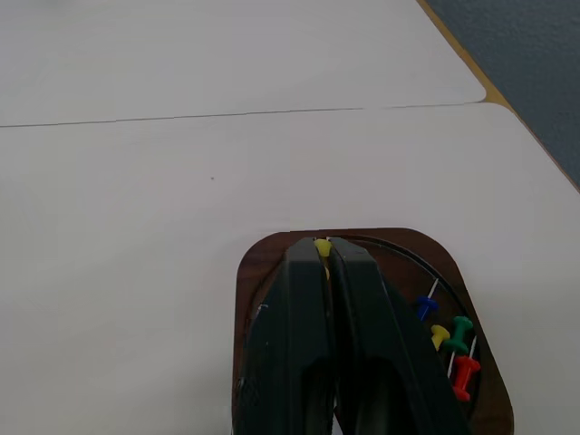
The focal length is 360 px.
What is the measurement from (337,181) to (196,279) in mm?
97

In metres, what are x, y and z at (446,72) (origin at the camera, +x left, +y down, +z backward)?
(-0.131, -0.118, -0.290)

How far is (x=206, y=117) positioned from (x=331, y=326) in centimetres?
20.3

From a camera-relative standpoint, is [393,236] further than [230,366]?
Yes

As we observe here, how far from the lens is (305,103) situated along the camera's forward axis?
0.253m

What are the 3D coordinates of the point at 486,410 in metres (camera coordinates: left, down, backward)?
(-0.076, 0.073, -0.135)

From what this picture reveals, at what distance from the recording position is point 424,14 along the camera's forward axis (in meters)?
0.352

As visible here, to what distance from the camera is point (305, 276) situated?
0.073 metres

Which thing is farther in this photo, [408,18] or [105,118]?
[408,18]

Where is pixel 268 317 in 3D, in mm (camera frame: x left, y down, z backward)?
(3, 19, -67)

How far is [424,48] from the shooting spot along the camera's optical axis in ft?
1.025

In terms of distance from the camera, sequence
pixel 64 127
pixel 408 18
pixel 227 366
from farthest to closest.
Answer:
pixel 408 18 > pixel 64 127 > pixel 227 366

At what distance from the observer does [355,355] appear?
0.196 feet

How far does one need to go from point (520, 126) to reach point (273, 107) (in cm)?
17.7

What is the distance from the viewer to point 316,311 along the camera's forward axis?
0.212 ft

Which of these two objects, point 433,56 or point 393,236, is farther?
point 433,56

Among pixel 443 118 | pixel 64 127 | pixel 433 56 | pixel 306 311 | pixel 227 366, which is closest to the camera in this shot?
pixel 306 311

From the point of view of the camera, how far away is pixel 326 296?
6.9 centimetres

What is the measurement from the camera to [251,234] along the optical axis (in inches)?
7.24

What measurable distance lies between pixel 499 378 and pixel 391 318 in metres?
0.113

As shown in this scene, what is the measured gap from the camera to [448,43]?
1.053ft

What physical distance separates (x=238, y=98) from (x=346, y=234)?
13.6 cm

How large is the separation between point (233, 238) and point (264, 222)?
0.73 inches
